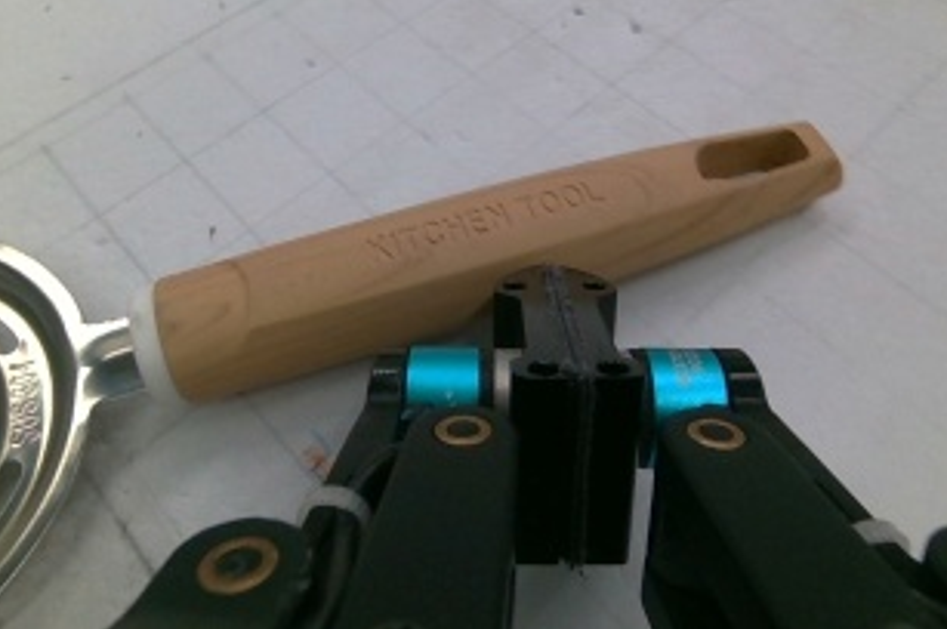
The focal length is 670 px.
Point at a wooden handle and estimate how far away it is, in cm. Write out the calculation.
Pixel: (362, 288)
Opposite edges: (161, 345), (835, 155)
Size in pixels = √((835 - 161)² + (345 - 155)²) = 700 px
Physical size ≈ 12.0 cm
Distance = focal length × physical size / size in pixels = 670 × 12.0 / 700 = 11.5 cm
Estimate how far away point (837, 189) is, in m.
0.131
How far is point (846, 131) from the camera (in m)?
0.139
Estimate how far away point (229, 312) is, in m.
0.101
